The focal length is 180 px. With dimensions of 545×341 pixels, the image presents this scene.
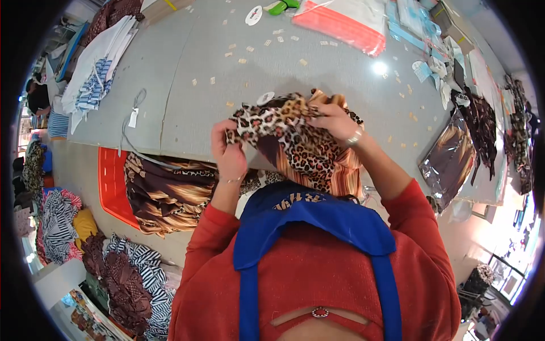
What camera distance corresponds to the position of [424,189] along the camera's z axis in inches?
18.99

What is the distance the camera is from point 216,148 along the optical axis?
292 millimetres

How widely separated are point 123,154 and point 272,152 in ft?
2.736

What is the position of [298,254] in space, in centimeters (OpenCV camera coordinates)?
(2.5, 10.0, 19.9)

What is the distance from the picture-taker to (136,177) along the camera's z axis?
53.3cm

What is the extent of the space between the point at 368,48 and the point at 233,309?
0.728 meters

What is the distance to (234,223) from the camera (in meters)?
0.337

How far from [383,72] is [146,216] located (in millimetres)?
1105

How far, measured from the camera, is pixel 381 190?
1.056 ft

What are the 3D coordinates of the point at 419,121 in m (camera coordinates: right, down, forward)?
(0.497, -0.185, 0.451)

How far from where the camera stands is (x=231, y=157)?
30.2 centimetres

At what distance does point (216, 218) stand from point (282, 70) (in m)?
0.434

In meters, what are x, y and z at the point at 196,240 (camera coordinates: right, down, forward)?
(-0.174, 0.141, 0.323)

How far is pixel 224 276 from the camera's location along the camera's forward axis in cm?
18.3

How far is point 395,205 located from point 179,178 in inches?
25.74

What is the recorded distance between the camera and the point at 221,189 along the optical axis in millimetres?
322

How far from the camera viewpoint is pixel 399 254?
0.528 ft
